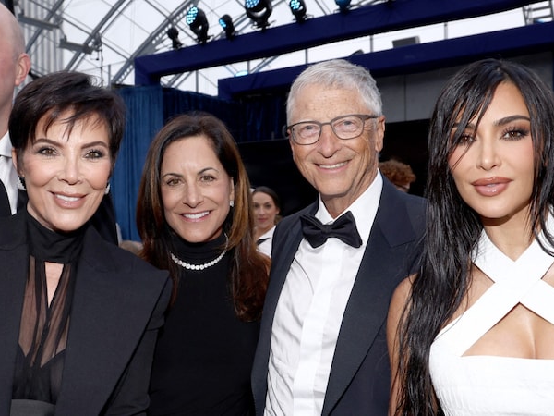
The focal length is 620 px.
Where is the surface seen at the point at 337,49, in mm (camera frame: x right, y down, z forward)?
(1264, -3314, 13086)

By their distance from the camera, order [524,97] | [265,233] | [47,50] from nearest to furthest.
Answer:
[524,97], [265,233], [47,50]

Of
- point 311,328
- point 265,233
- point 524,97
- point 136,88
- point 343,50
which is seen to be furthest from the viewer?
point 343,50

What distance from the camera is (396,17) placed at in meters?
7.51

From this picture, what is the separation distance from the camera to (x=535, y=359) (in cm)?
152

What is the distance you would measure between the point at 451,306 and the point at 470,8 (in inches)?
239

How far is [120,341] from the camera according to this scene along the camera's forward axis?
1.69 m

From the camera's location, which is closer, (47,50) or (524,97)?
(524,97)

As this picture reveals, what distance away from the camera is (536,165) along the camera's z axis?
5.12ft

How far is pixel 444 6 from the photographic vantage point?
7.13 m

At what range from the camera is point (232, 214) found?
99.9 inches

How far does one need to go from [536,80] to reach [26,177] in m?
1.38

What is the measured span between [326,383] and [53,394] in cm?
82

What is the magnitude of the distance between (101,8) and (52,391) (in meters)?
15.2

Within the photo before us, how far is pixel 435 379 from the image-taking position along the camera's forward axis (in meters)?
1.66

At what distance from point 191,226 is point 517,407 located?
4.27 ft

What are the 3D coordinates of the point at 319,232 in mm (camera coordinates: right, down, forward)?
(146, 83, 2127)

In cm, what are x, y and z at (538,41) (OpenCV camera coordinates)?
(337, -215, 812)

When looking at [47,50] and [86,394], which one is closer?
[86,394]

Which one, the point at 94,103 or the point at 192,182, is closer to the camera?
the point at 94,103

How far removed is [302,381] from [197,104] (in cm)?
955

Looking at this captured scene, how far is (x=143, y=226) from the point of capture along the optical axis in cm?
244

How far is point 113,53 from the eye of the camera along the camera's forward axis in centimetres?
1635
